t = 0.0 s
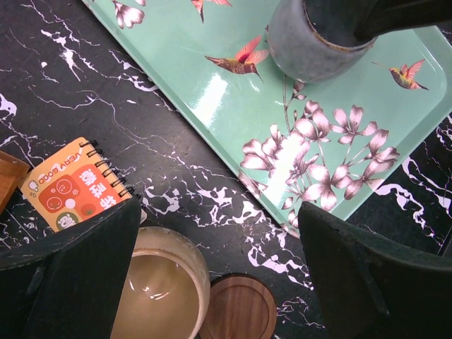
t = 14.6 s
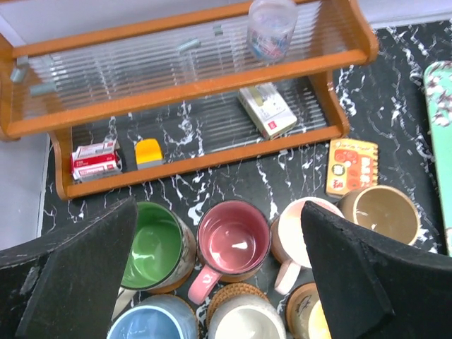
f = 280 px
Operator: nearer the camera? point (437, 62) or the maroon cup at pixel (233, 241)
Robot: The maroon cup at pixel (233, 241)
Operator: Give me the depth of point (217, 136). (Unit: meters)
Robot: 0.505 m
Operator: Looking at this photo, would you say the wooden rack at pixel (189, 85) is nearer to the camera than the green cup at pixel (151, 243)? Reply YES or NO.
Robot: YES
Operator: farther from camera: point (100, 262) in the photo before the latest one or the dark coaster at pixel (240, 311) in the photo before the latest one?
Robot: The dark coaster at pixel (240, 311) in the photo before the latest one
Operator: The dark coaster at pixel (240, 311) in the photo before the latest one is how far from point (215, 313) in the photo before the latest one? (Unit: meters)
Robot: 0.028 m
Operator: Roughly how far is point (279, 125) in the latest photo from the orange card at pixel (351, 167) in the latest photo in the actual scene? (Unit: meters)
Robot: 0.139 m
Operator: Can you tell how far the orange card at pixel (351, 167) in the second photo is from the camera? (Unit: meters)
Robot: 0.464 m
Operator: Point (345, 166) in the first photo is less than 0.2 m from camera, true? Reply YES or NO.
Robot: NO
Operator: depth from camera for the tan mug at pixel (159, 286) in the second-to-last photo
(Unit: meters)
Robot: 0.284 m
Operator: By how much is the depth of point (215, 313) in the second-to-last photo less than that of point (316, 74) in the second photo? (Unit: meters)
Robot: 0.218 m
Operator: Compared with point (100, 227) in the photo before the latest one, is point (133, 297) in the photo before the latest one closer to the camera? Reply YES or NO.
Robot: NO
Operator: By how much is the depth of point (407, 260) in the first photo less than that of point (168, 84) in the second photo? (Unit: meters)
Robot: 0.293 m
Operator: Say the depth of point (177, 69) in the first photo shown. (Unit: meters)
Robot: 0.299 m
